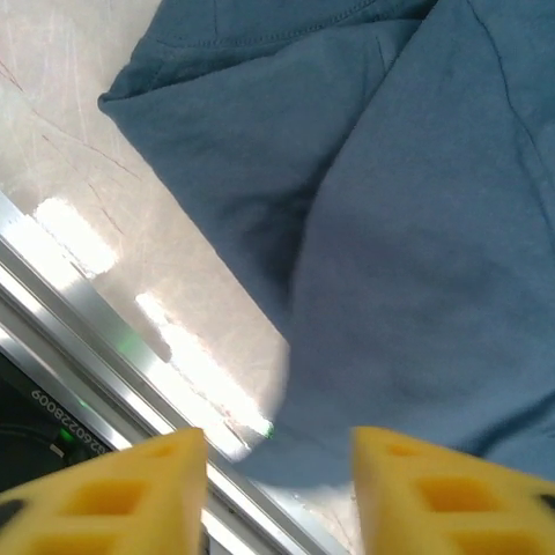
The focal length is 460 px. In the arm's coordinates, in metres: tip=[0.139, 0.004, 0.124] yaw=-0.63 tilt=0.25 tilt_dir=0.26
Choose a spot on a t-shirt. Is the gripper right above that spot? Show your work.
T-shirt: at (456, 231)
Spot straight below the gripper: (236, 293)
Offset right in the picture ≈ 0.100 m
Offset up in the picture ≈ 0.026 m
Picture right, in the arm's axes = (cos(yaw), sin(yaw)) = (cos(-0.63), sin(-0.63)) = (0.808, -0.589)
Picture up, in the arm's axes = (-sin(yaw), cos(yaw)) = (0.589, 0.808)
Move = offset right · picture right + offset up · picture up = 0.100 · (0.808, -0.589) + 0.026 · (0.589, 0.808) = (0.096, -0.038) m
New position = tip + move = (0.139, 0.004) + (0.096, -0.038) = (0.235, -0.034) m
Length of the move = √(0.096² + (-0.038)²) = 0.103 m
Lined up (within 0.02 m)? 0.103 ≥ 0.02, so no
